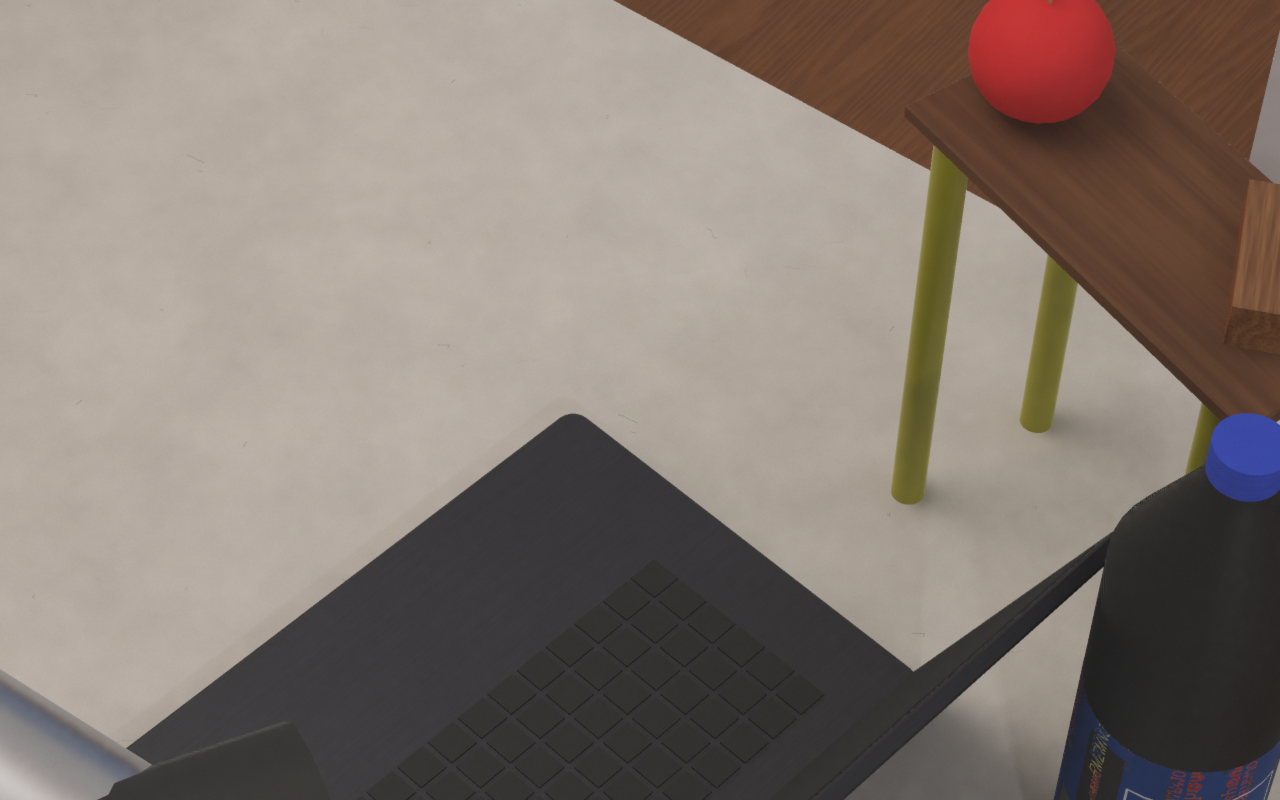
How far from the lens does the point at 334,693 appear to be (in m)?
1.441

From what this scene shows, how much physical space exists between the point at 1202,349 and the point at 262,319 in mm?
547

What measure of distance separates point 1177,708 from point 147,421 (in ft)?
1.912

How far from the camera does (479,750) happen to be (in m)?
1.421

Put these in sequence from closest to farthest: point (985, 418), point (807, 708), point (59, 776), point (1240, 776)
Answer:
point (59, 776) < point (1240, 776) < point (807, 708) < point (985, 418)

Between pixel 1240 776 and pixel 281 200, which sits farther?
pixel 281 200

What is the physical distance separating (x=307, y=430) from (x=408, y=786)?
0.228 metres

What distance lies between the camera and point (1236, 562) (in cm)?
117.4

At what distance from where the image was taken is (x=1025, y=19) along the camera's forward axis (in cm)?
130.5

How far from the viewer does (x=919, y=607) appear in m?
1.492

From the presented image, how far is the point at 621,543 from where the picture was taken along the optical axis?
1500mm

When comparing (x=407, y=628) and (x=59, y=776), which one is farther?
(x=407, y=628)

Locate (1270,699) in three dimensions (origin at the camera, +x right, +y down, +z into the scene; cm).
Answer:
(24.8, 11.8, 121.9)

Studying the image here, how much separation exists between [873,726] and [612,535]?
24.5 centimetres

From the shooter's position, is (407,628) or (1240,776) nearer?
(1240,776)

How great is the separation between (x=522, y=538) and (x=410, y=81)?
1.101ft

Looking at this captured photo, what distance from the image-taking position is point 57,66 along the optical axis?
5.654ft

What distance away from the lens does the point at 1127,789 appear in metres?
1.274

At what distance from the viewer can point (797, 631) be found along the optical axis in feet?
4.815

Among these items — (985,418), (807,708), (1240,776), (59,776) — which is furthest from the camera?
(985,418)

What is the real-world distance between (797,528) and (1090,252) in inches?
11.10

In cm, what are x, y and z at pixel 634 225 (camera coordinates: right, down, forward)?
(-0.3, -9.3, 165.2)

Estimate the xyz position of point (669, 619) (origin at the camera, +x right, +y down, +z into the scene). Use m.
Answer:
(0.014, 0.104, 1.470)
